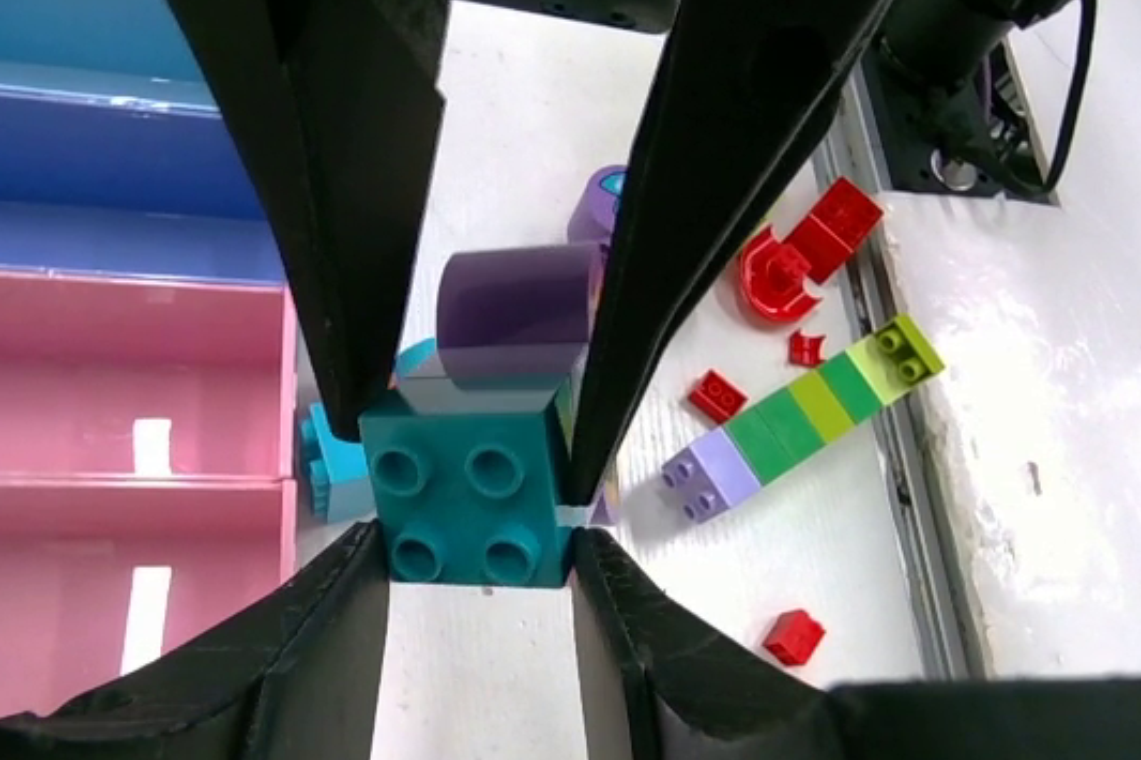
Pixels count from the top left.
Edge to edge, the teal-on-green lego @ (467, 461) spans 1.2 inches.
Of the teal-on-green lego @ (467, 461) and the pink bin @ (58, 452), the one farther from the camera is the pink bin.
